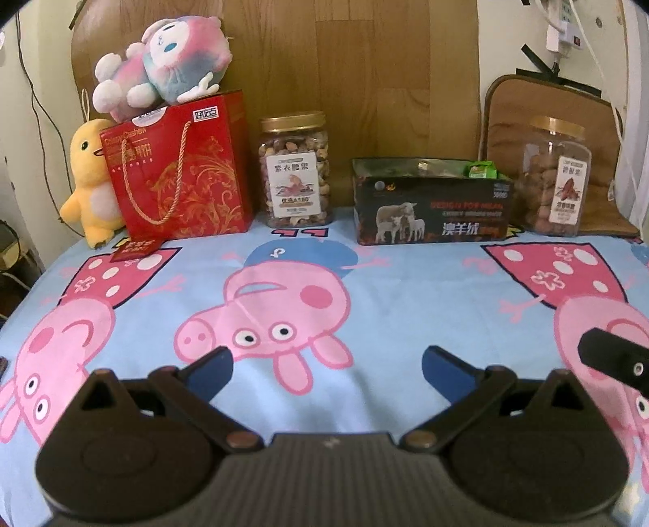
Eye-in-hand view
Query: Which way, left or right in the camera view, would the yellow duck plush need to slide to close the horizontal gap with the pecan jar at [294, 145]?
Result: Right
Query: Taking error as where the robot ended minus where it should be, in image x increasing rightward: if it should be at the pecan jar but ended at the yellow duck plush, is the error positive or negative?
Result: Negative
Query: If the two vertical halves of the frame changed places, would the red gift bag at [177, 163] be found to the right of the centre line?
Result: Yes
